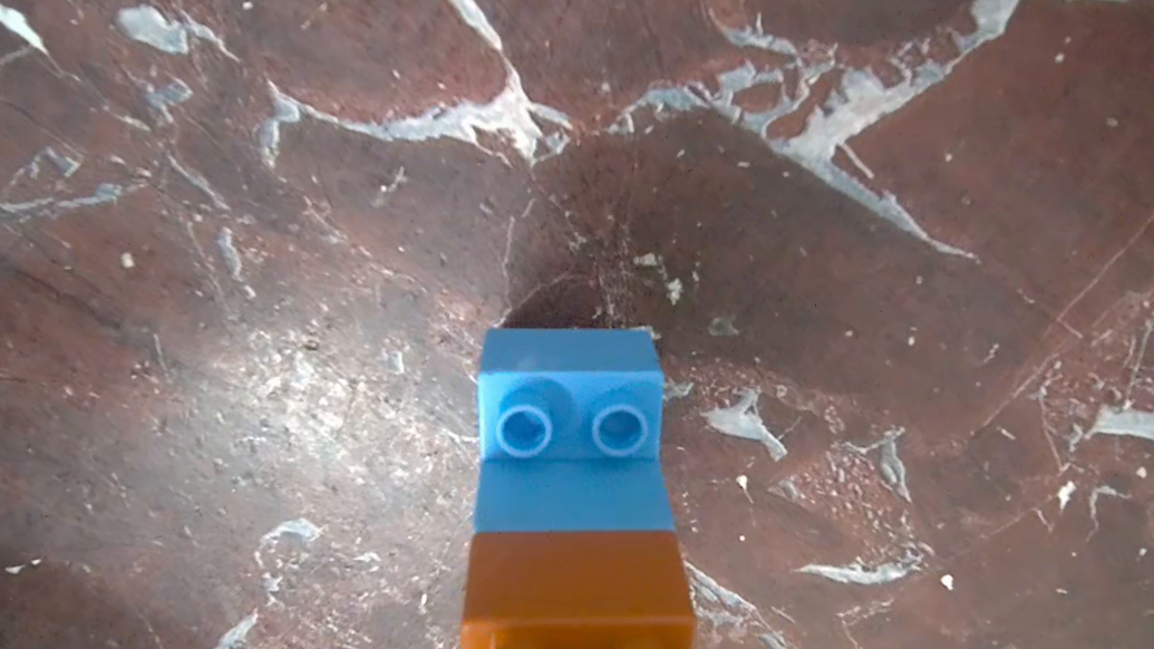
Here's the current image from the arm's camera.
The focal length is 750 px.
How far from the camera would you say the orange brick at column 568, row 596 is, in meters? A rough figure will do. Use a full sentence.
The distance between the lens and the orange brick at column 568, row 596 is 0.10 m.
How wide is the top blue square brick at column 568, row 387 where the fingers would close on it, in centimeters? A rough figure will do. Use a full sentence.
A gripper closing on the top blue square brick at column 568, row 387 needs an opening of about 3 cm.
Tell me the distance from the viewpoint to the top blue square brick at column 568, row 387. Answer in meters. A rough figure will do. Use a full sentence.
Looking through the camera, the top blue square brick at column 568, row 387 is about 0.13 m away.
